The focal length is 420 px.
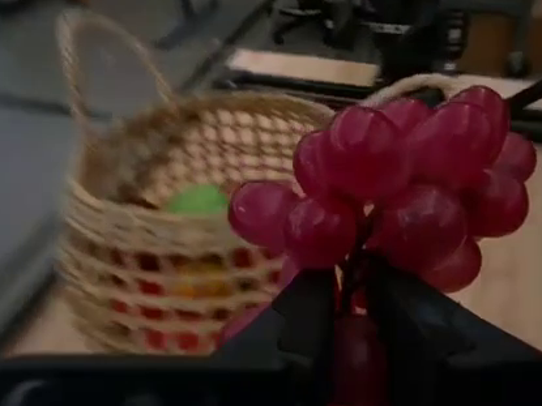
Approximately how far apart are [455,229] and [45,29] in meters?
4.441

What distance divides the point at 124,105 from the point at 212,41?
797 mm

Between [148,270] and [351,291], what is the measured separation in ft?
0.853

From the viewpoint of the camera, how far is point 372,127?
3.57 inches

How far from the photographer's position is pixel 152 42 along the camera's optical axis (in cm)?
326.7

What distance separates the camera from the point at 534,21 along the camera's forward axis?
2.191 meters

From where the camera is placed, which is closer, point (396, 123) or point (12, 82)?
point (396, 123)

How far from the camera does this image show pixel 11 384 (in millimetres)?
36

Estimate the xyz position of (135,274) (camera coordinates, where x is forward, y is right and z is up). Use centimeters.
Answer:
(33.1, -10.1, -5.4)

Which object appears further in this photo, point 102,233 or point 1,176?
point 1,176

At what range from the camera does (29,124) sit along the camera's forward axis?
2776mm

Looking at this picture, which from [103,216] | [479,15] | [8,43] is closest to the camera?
[103,216]

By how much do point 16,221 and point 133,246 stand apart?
2158mm

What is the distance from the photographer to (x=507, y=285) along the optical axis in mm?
511

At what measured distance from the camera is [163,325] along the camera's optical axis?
1.096 feet

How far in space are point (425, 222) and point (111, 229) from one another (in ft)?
0.937

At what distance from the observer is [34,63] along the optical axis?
3369 mm

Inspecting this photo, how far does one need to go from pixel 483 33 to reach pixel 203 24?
2101 mm

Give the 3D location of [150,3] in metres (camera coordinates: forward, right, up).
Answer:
(3.840, -1.047, 1.762)

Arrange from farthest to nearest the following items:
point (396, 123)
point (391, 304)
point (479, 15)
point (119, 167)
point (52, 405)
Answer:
point (479, 15)
point (119, 167)
point (396, 123)
point (391, 304)
point (52, 405)

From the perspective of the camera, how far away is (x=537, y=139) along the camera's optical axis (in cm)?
69.1

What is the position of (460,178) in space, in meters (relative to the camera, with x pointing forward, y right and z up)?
(0.095, 0.044, 0.006)

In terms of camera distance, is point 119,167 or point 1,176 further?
point 1,176
